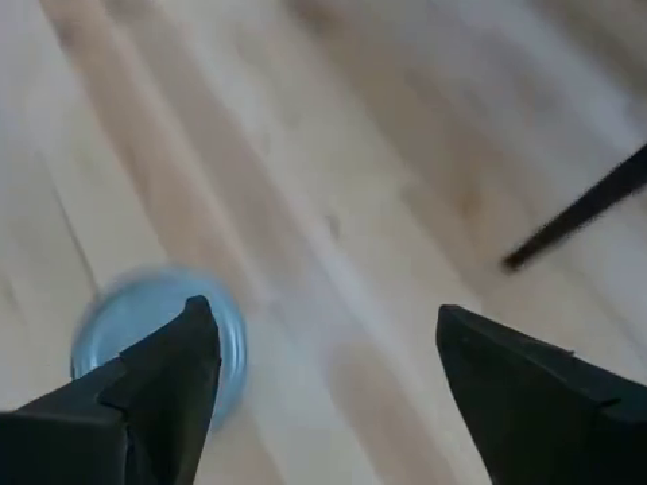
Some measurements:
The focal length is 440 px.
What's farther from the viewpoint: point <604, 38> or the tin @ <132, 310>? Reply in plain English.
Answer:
The farther one is point <604, 38>.
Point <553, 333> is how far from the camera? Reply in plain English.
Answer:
Approximately 27.8 cm.
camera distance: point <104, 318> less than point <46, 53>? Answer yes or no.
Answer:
yes
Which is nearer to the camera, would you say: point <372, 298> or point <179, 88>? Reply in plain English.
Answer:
That would be point <372, 298>.
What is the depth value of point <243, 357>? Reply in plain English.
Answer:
Somewhere near 24.3 cm.
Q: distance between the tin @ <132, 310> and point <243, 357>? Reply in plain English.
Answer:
About 6.8 cm apart.
